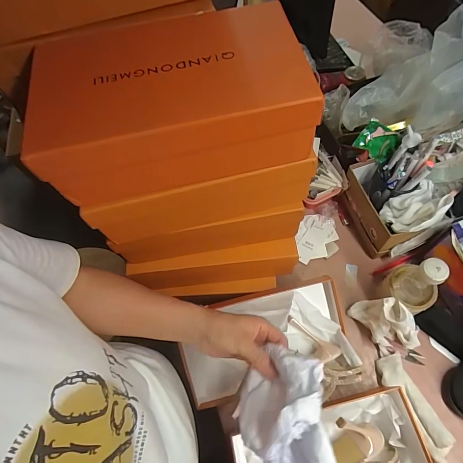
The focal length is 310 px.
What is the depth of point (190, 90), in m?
0.323
